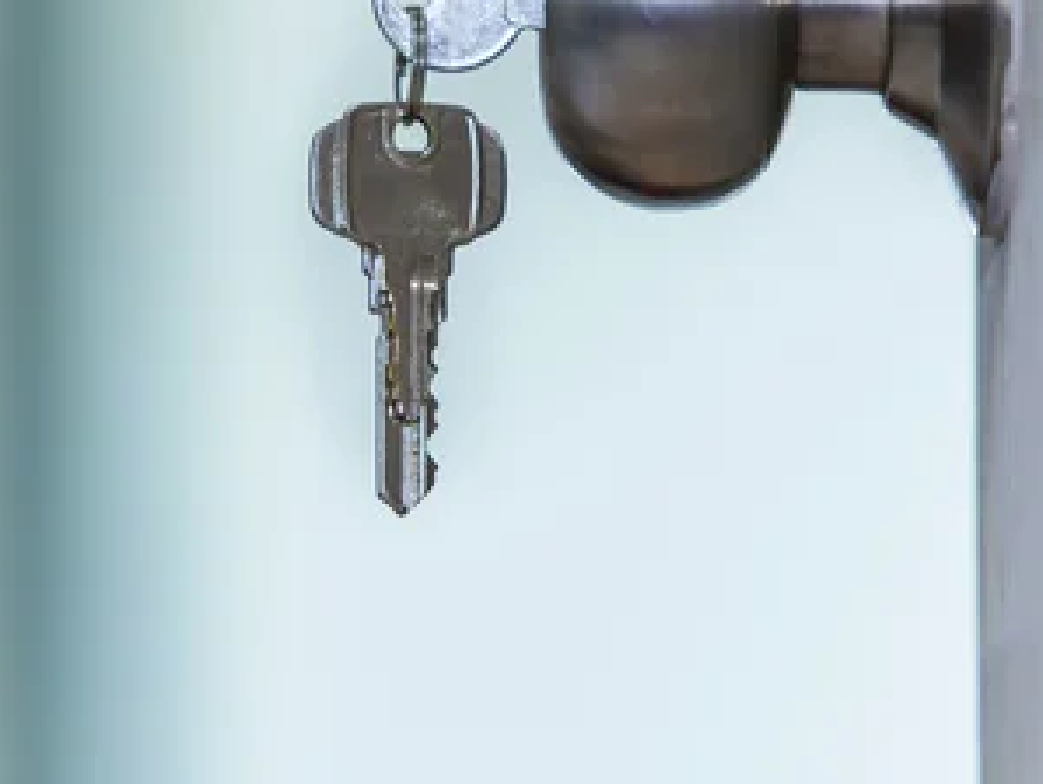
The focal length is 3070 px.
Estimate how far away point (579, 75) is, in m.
0.36
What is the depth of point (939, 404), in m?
0.43
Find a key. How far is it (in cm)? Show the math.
Position in the image: (407, 253)
Edge pixels: (404, 110), (404, 512)
Size in the image = 512 - 110 = 402 px
Physical size ≈ 5.3 cm
Distance from the camera = focal length × physical size / size in the image = 3070 × 5.3 / 402 = 40.5 cm
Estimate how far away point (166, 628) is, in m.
0.43
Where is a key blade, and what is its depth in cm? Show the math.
Position in the image: (407, 393)
Edge pixels: (400, 512), (418, 271)
Size in the image = √((418 - 400)² + (512 - 271)²) = 242 px
Physical size ≈ 3.2 cm
Distance from the camera = focal length × physical size / size in the image = 3070 × 3.2 / 242 = 40.6 cm
